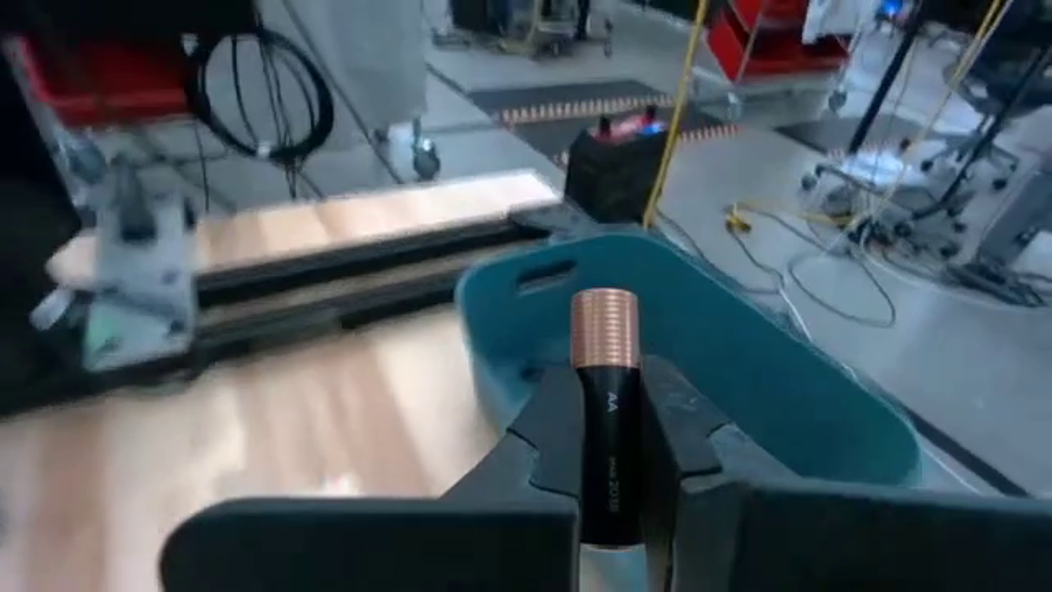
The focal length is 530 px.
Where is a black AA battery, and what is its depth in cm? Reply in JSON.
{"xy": [607, 444], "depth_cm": 8.8}
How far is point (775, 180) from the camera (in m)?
2.79
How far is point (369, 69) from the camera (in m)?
1.85
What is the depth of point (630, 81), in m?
3.80
